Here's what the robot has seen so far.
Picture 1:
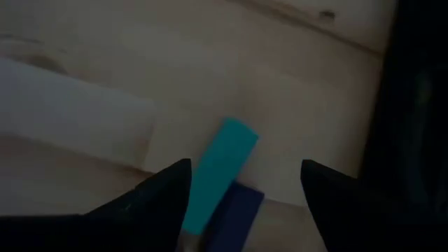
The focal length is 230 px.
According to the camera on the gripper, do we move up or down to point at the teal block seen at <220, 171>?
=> down
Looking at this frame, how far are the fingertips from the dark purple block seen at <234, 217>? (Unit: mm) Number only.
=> 59
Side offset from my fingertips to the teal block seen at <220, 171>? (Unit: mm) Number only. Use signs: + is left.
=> +14
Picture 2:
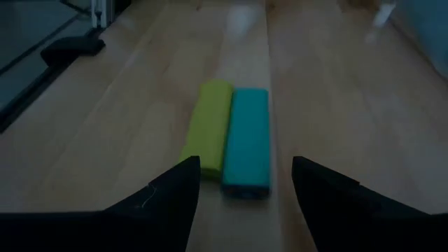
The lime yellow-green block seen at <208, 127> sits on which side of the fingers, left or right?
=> left
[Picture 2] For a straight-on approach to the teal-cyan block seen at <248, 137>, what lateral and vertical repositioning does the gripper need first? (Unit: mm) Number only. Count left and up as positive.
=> [-2, +4]
